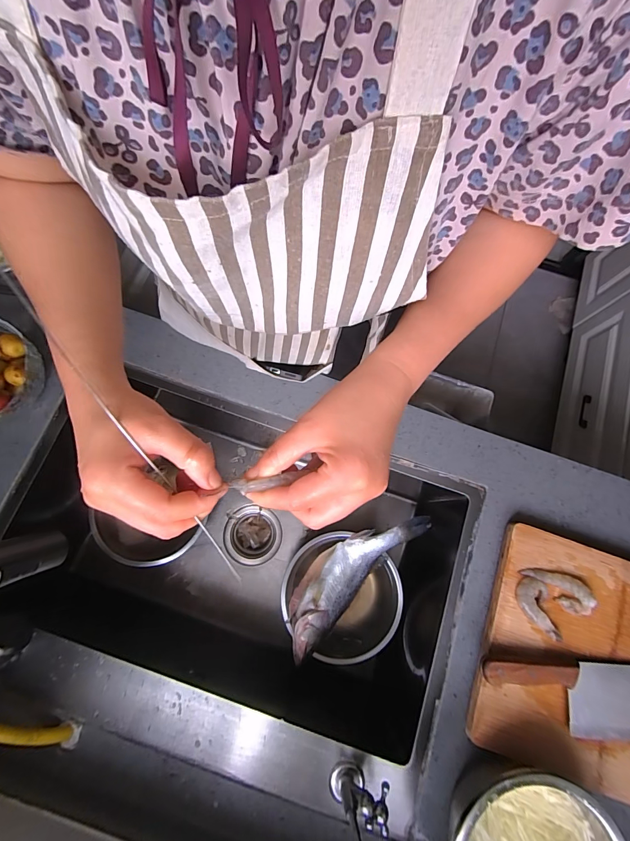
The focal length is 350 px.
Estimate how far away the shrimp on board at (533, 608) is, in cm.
45.6
